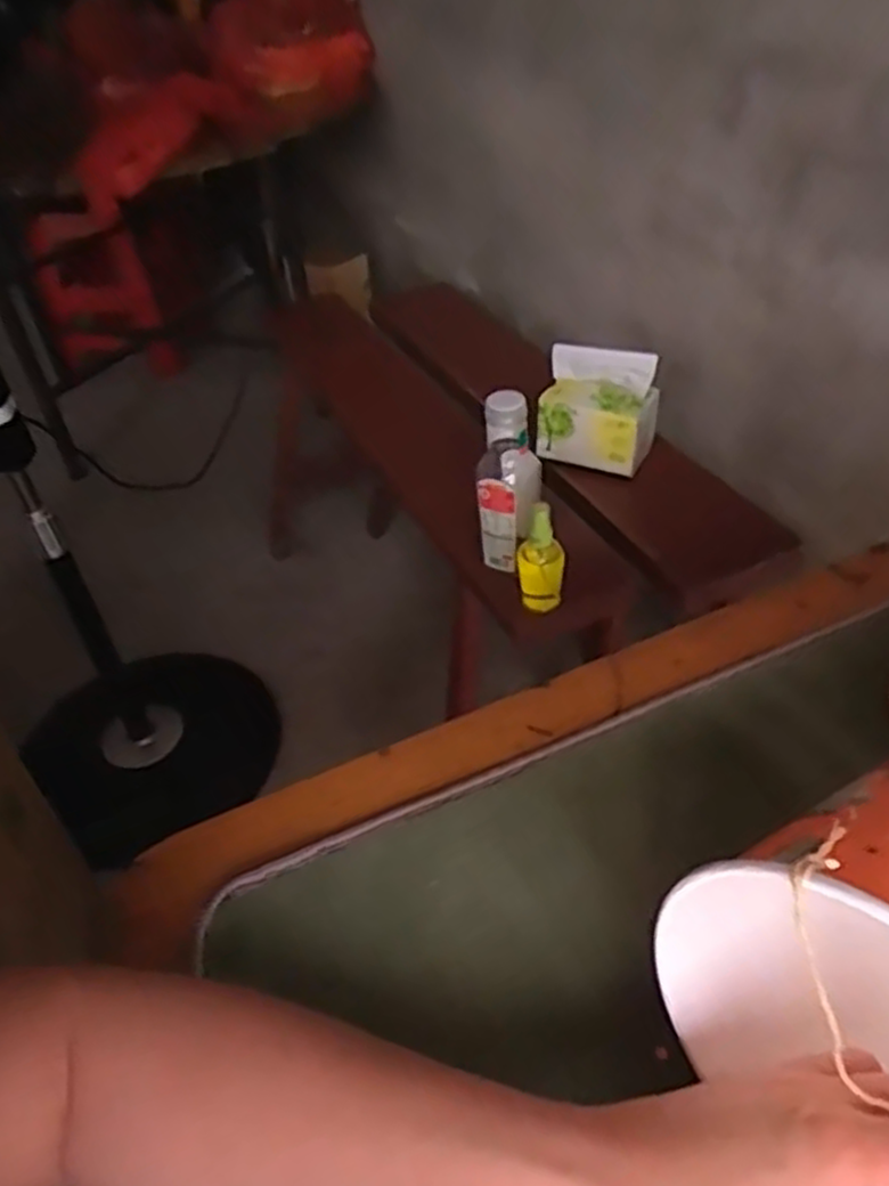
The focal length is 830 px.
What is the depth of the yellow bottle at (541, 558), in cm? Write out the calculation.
Opposite edges: (540, 501), (540, 614)
Physical size ≈ 11.6 cm
Size in pixels = 614 - 501 = 113 px
Depth = focal length × physical size / size in pixels = 830 × 11.6 / 113 = 85.2 cm
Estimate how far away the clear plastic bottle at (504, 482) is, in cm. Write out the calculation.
Opposite edges: (508, 389), (508, 573)
Physical size ≈ 19.2 cm
Size in pixels = 573 - 389 = 184 px
Depth = focal length × physical size / size in pixels = 830 × 19.2 / 184 = 86.6 cm
